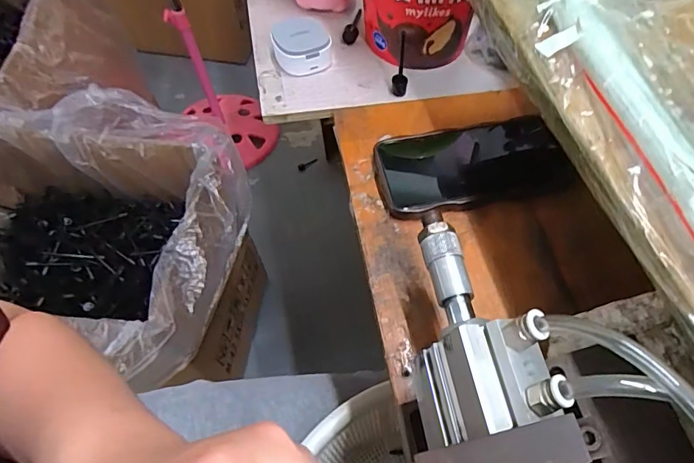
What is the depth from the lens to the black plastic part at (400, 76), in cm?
41.8
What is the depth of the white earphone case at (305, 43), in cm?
44.2
